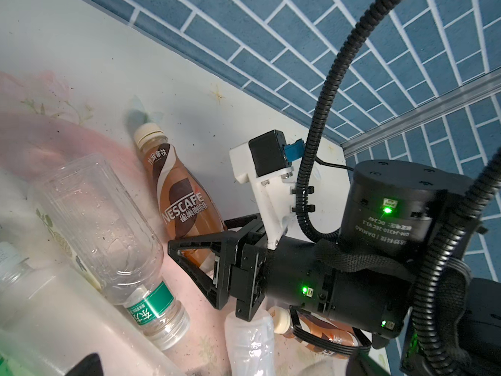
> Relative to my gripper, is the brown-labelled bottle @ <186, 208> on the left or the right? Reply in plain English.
To reach the brown-labelled bottle @ <186, 208>, the hand has to go left.
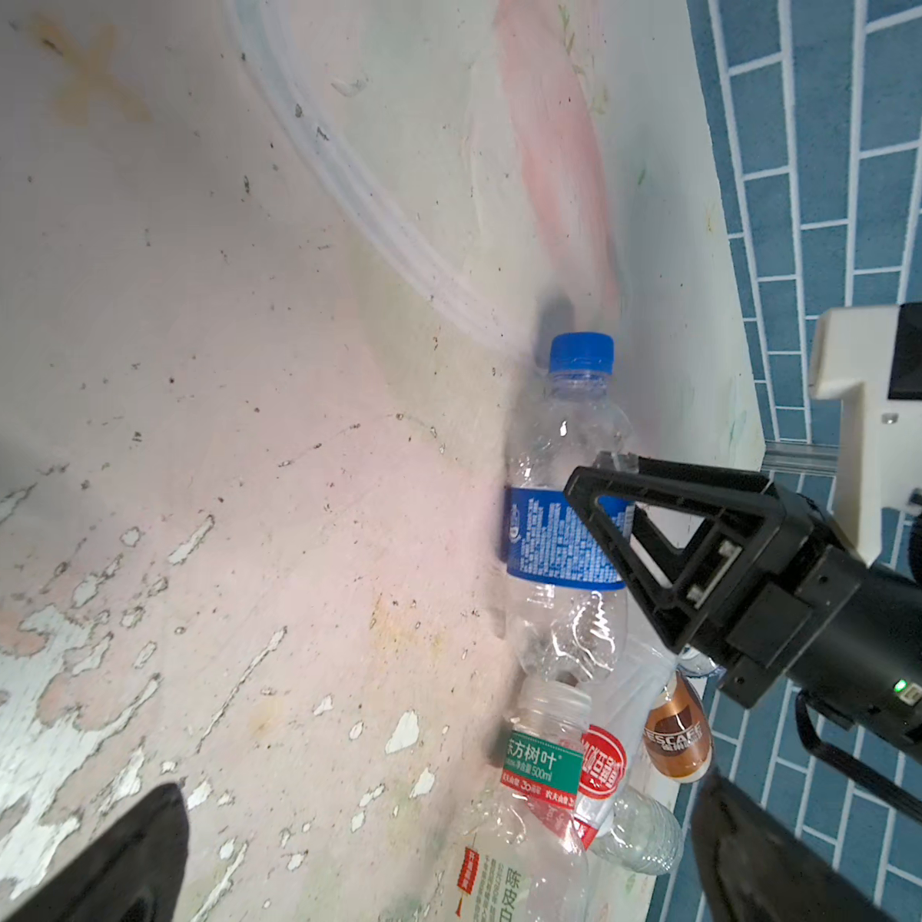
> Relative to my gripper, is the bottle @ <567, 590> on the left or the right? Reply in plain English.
To reach the bottle @ <567, 590>, the hand has to go right.
